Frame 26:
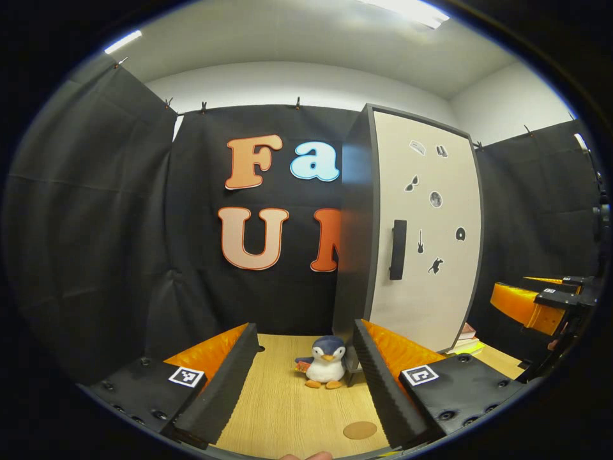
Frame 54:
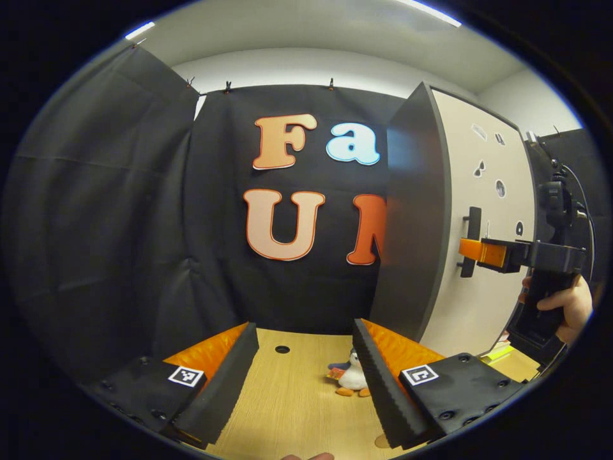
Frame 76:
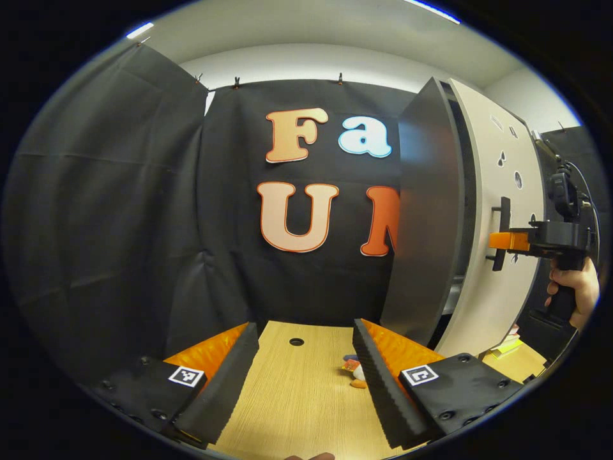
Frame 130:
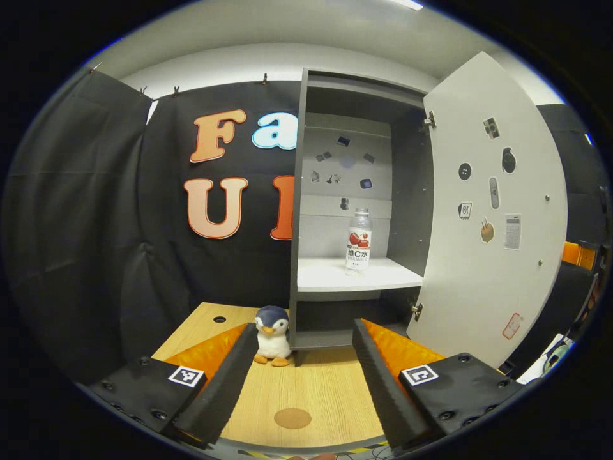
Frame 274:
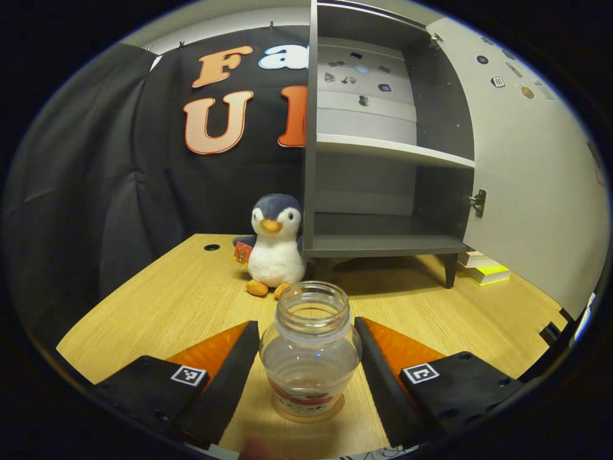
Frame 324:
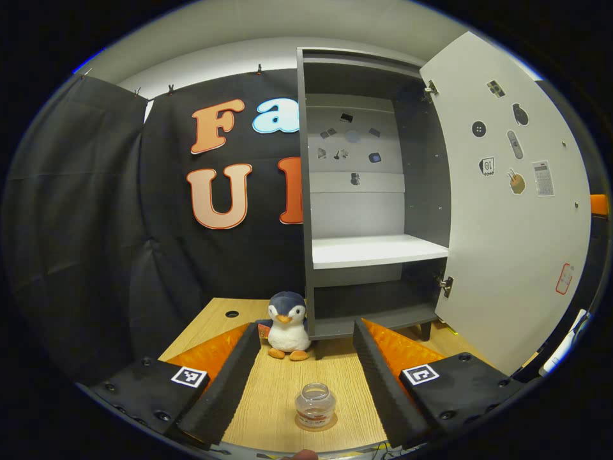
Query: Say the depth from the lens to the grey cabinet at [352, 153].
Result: 65.8 centimetres.
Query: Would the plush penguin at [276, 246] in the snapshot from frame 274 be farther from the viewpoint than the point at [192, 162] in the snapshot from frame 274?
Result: Nope.
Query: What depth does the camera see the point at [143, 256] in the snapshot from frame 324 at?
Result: 72.4 centimetres.
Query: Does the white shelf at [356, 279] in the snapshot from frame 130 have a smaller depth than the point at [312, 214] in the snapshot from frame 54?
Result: Yep.
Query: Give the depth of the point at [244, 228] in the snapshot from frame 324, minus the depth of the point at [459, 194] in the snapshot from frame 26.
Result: 39.4 centimetres.
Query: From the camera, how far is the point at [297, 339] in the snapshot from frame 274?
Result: 9.9 centimetres.
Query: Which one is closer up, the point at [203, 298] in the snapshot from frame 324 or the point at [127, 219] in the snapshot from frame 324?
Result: The point at [127, 219] in the snapshot from frame 324.
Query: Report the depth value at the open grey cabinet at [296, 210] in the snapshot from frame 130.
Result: 42.1 centimetres.
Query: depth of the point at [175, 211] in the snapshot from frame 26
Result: 81.4 centimetres.
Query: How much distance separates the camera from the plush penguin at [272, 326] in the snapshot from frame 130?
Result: 50.2 centimetres.
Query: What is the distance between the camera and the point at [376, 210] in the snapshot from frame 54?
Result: 78.2 centimetres.
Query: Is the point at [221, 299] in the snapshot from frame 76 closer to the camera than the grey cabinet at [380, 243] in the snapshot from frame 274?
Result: Nope.
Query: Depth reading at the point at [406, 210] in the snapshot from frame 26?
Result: 44.5 centimetres.
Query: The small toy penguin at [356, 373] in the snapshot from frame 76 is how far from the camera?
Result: 43.4 centimetres.
